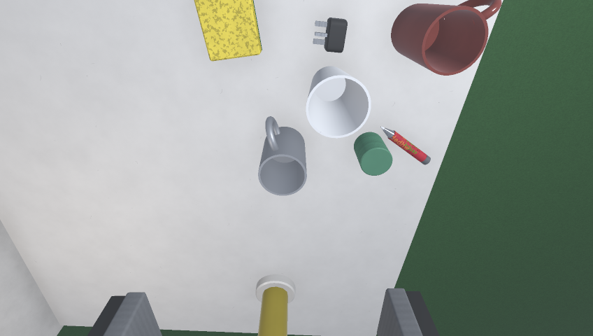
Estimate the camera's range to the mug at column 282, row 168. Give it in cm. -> The mug at column 282, row 168 sits about 48.4 cm away.
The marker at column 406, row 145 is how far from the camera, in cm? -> Depth: 47.2 cm.
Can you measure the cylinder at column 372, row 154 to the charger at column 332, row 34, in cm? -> Around 17.3 cm, point to point.
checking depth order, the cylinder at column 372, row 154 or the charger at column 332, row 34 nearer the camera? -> the charger
